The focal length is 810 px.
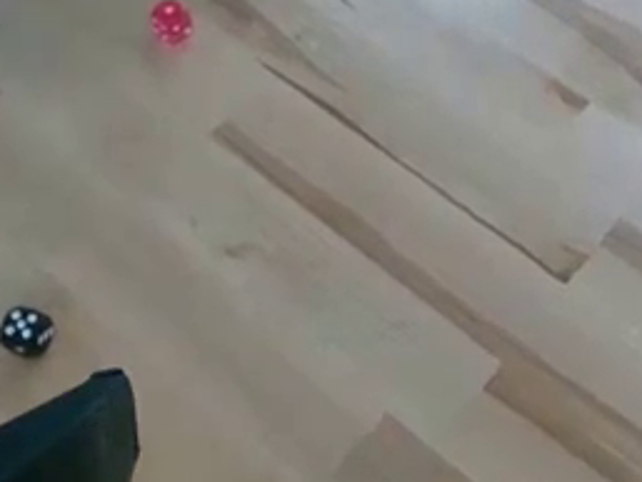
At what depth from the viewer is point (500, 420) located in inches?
11.46

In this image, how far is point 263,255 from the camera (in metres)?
0.325

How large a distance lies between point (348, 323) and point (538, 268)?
8.1 centimetres

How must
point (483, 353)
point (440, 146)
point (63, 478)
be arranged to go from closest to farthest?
point (63, 478) < point (483, 353) < point (440, 146)

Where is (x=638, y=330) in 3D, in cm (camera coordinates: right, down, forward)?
(12.4, 3.5, 31.0)

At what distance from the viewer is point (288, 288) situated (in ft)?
1.042

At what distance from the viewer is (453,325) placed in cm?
31.0

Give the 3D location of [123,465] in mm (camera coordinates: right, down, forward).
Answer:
(-24, 28, 102)

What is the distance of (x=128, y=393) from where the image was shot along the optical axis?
10.7 centimetres

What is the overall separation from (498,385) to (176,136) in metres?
0.170

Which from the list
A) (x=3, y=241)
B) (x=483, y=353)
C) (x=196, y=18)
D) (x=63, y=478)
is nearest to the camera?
(x=63, y=478)

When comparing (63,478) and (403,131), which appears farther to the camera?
(403,131)

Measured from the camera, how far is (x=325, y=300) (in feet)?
1.033

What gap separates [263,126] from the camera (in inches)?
14.05

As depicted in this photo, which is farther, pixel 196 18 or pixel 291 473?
pixel 196 18

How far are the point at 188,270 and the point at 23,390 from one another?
0.073 metres

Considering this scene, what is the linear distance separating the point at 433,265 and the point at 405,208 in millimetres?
29

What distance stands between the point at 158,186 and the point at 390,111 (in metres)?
0.105

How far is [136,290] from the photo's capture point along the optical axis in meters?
0.316

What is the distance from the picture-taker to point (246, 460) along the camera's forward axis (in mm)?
283

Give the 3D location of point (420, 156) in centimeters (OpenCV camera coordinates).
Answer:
(4.3, -3.6, 35.1)

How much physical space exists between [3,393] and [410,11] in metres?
0.247
